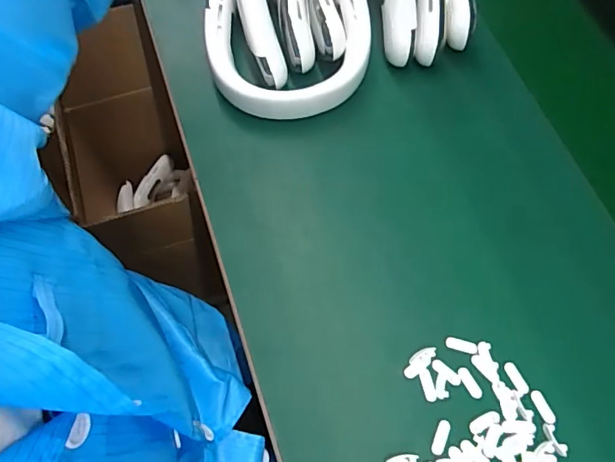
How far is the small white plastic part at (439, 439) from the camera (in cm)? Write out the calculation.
Edges: (446, 420), (435, 455)
True size ≈ 3.1 cm
Size in the image = √((446 − 435)² + (455 − 420)²) = 37 px
Focal length ≈ 480 px
Distance from the camera = focal length × true size / size in the image = 480 × 3.1 / 37 = 40.2 cm
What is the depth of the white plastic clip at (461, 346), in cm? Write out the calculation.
Edges: (445, 341), (477, 350)
True size ≈ 3.1 cm
Size in the image = √((477 − 445)² + (350 − 341)²) = 33 px
Distance from the camera = focal length × true size / size in the image = 480 × 3.1 / 33 = 45.1 cm
